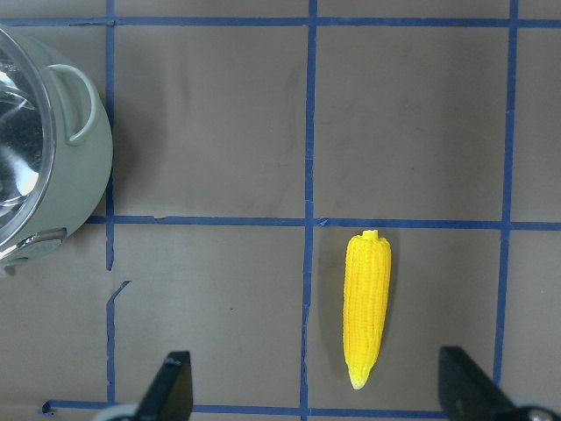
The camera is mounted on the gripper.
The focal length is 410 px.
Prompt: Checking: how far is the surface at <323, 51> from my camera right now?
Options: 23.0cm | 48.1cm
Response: 48.1cm

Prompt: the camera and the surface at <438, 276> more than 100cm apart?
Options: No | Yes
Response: No

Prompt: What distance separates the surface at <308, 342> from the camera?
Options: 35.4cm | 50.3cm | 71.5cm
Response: 50.3cm

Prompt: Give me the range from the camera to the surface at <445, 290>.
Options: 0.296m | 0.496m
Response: 0.496m

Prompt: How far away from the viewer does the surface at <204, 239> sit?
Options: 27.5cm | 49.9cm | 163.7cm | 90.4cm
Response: 49.9cm

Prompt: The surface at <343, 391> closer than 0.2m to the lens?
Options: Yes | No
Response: No

